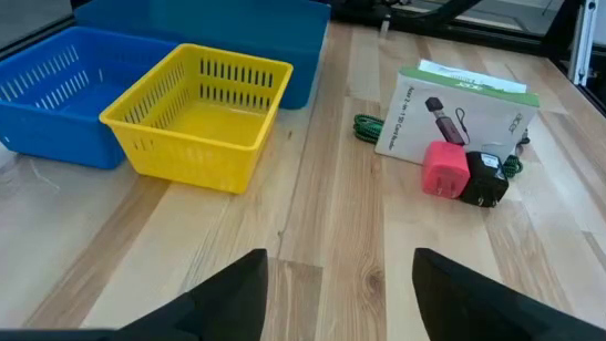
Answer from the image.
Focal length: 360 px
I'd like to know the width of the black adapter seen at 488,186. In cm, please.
3.1 centimeters
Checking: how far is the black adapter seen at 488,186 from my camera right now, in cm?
29.7 centimeters
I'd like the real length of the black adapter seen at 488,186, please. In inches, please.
1.8 inches
